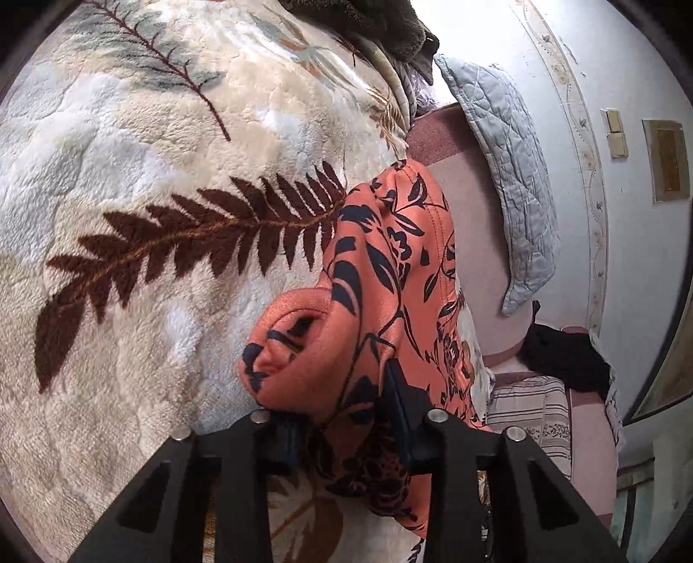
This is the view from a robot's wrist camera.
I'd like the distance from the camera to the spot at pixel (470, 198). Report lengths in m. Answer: Approx. 0.51 m.
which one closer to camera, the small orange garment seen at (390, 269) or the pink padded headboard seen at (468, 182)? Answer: The small orange garment.
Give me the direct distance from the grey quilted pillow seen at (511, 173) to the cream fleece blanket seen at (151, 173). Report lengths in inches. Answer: Approx. 22 in.
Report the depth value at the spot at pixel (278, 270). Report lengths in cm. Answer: Approx. 13 cm.
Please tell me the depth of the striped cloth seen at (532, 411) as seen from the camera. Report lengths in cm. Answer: Approx. 68 cm.
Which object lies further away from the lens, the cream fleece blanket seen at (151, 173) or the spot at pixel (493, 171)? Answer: The spot at pixel (493, 171).
